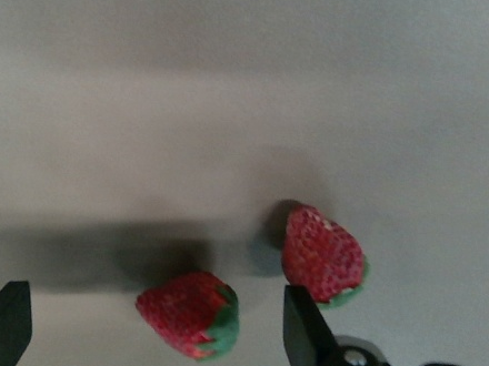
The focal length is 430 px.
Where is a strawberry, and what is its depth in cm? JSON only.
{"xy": [192, 311], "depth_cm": 15.5}
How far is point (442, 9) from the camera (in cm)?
13.9
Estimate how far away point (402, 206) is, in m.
0.170
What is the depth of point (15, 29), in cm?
12.8
